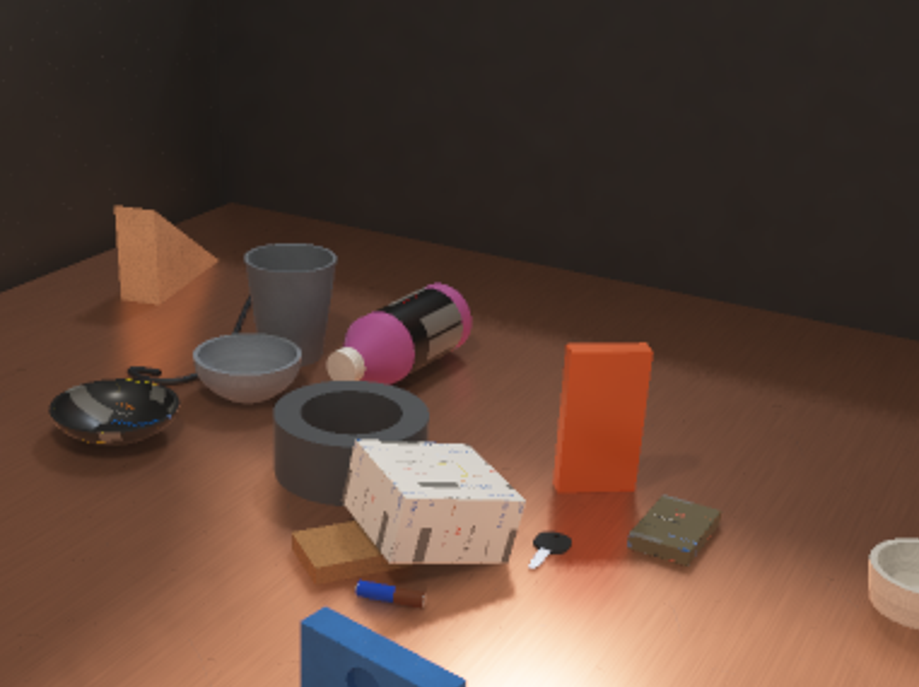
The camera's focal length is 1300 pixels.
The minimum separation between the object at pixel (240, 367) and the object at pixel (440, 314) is 0.9 in.
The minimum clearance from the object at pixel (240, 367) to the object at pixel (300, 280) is 0.6 in.
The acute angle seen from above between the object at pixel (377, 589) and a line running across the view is 14 deg.
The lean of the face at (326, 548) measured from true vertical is 90 deg.
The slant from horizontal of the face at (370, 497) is 78 deg.
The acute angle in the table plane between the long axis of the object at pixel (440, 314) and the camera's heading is 31 deg.
